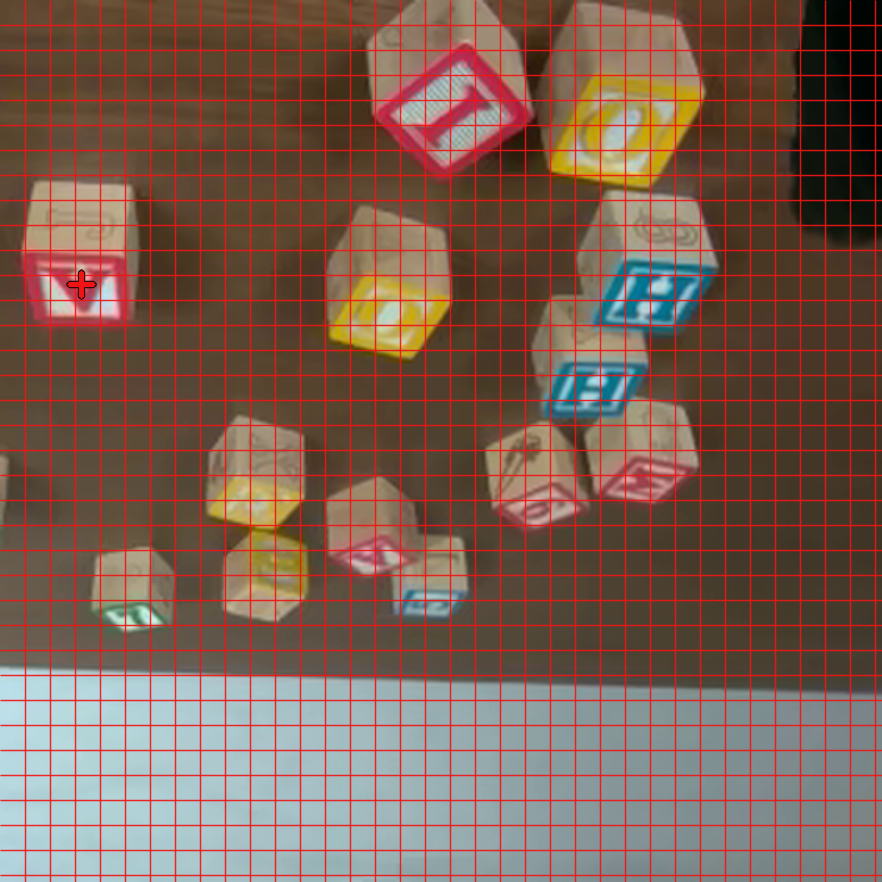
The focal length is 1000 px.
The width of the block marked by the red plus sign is 3.2 cm.
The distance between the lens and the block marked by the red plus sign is 29.6 cm.
